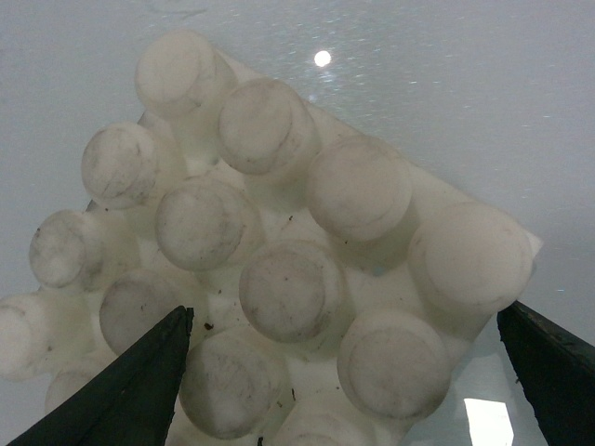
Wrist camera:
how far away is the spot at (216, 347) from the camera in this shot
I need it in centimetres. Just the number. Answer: 9
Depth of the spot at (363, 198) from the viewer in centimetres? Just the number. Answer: 8
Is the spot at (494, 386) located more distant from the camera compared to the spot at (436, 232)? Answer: yes
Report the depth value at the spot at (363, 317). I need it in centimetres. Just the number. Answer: 9
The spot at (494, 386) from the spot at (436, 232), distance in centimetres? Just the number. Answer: 6
